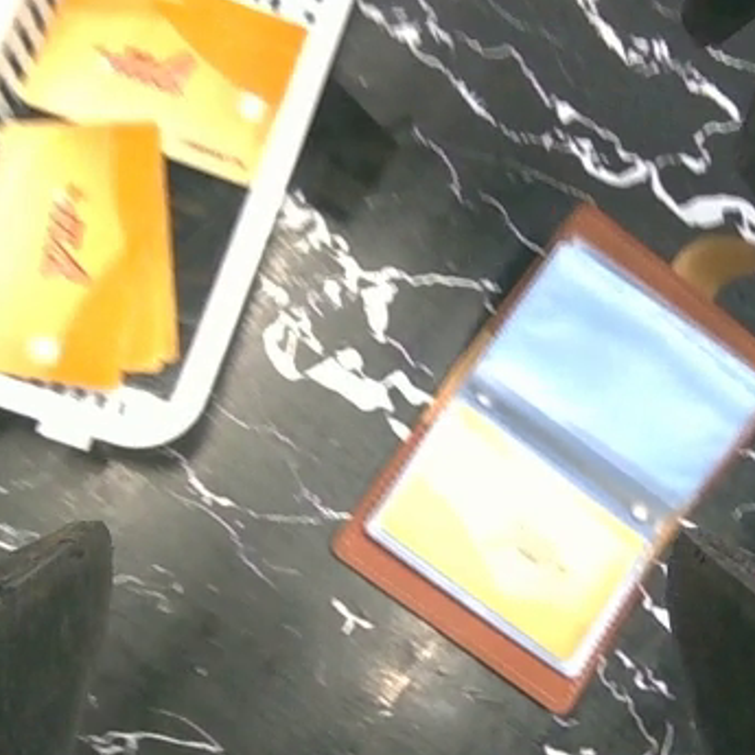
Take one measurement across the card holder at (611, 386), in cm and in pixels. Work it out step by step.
True size ≈ 15.6 cm
Opposite edges: (445, 634), (691, 285)
Size in the image = √((691 − 445)² + (634 − 285)²) = 427 px
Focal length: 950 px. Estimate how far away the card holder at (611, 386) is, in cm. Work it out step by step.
Distance from the camera = focal length × true size / size in the image = 950 × 15.6 / 427 = 34.7 cm
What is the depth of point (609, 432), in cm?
34.7
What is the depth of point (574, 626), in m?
0.342
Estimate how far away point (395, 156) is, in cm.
36.1
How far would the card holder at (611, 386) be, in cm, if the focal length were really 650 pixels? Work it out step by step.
Distance from the camera = focal length × true size / size in the image = 650 × 15.6 / 427 = 23.7 cm
